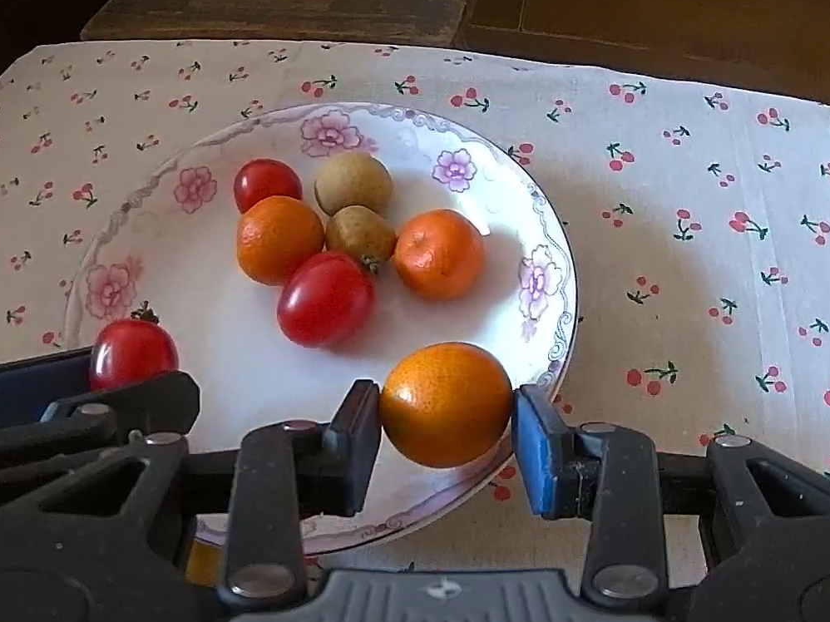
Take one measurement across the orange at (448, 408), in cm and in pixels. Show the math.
True span ≈ 2.7 cm
Edge pixels: (419, 350), (473, 458)
Apparent span = √((473 - 419)² + (458 - 350)²) = 121 px
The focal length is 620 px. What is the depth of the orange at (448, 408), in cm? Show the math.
Depth = focal length · true span / apparent span = 620 · 2.7 / 121 = 13.8 cm
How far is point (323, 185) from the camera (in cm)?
24.1
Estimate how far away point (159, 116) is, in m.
0.32
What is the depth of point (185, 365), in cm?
21.9
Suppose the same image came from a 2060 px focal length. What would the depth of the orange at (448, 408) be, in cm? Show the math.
Depth = focal length · true span / apparent span = 2060 · 2.7 / 121 = 46.0 cm
